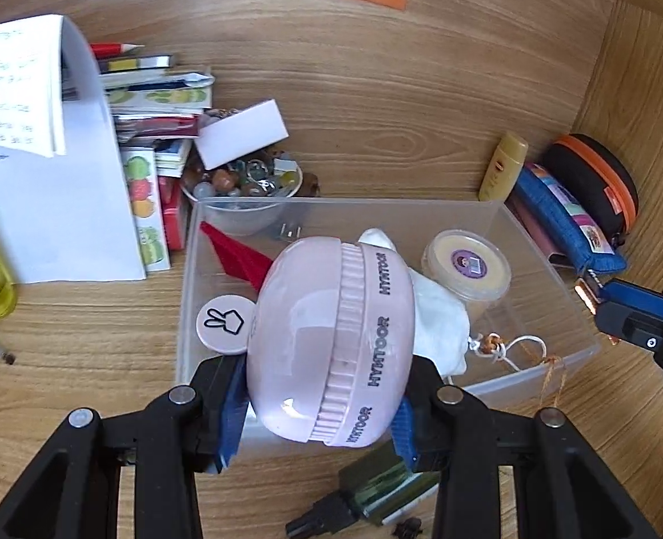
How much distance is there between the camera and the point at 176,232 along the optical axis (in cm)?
25.9

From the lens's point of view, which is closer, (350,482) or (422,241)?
(350,482)

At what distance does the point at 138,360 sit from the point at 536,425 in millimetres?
235

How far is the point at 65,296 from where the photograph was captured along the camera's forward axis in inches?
9.06

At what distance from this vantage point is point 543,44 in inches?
12.19

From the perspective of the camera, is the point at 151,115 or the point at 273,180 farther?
the point at 273,180

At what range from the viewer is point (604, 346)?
0.29 metres

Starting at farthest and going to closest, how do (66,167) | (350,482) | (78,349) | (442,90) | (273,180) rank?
1. (442,90)
2. (273,180)
3. (78,349)
4. (66,167)
5. (350,482)

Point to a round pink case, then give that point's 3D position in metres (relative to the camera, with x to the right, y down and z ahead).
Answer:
(331, 345), at (0.000, 0.017, 0.076)

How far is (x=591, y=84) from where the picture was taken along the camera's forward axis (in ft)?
1.15

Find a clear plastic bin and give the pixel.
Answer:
(534, 373)

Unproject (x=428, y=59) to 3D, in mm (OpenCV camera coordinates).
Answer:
(104, -217, 310)

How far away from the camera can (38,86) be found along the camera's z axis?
100 millimetres

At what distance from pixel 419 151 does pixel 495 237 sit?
15.3 cm

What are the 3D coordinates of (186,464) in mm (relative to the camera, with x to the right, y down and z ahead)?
(-29, 41, 60)

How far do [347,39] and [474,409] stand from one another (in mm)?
323

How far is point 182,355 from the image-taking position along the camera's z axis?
149mm

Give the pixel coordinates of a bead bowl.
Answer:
(243, 190)

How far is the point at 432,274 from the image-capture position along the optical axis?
231 mm

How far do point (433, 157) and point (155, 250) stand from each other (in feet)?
1.08
